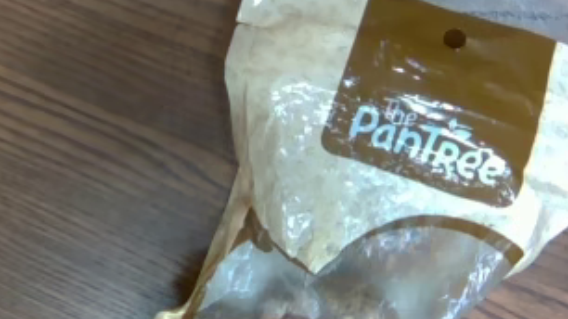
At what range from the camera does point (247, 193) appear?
254 millimetres

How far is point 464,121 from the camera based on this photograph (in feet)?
0.740

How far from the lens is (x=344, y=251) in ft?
0.801

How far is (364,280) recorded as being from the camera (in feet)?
0.793

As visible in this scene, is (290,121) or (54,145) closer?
(290,121)

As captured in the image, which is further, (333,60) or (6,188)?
(6,188)

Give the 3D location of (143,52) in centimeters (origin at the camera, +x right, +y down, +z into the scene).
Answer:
(-6.2, -4.7, 26.0)

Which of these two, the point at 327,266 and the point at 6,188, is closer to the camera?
the point at 327,266

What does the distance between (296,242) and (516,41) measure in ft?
0.356

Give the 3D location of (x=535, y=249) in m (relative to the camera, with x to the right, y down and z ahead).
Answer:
(0.089, 0.032, 0.239)

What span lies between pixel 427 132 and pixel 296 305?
8.5cm

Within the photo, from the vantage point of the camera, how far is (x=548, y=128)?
9.11 inches

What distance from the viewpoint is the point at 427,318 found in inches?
9.21

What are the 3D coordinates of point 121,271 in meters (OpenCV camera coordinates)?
(-0.078, 0.054, 0.283)

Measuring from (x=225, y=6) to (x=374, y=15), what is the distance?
0.066 m

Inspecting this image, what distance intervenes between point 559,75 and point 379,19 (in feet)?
0.219

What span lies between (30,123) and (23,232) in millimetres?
56

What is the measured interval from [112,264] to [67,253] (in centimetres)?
2.3

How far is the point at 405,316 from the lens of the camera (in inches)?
9.31

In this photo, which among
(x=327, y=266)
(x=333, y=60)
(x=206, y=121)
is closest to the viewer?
(x=333, y=60)

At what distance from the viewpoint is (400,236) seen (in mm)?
240

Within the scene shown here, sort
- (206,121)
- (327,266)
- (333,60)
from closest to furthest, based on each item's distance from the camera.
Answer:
(333,60) < (327,266) < (206,121)

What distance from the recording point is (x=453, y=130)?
0.226 metres
